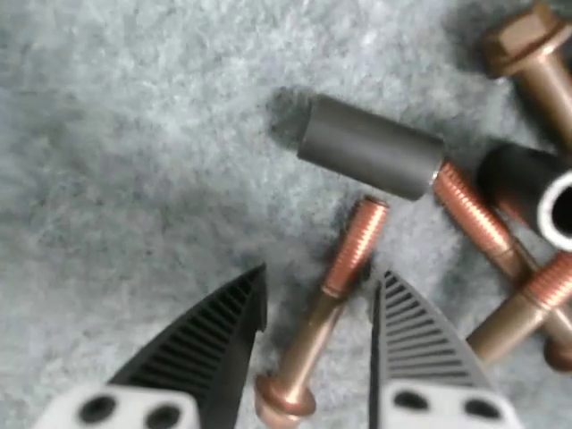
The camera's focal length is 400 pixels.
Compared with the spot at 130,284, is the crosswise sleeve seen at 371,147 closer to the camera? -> yes
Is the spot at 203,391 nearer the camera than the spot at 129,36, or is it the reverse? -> Pretty sure it's the spot at 203,391.
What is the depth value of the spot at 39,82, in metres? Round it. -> About 0.12 metres.
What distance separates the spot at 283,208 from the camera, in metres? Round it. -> Somewhere near 0.12 metres.
